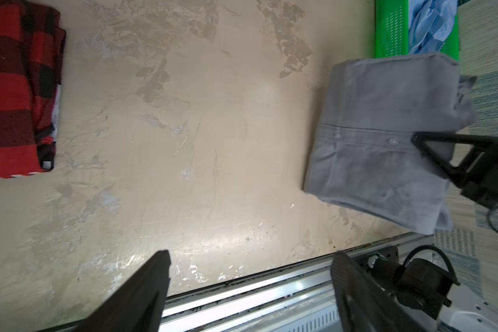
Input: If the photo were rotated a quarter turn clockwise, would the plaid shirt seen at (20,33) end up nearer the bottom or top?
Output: top
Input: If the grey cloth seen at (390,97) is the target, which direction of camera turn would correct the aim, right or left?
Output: right
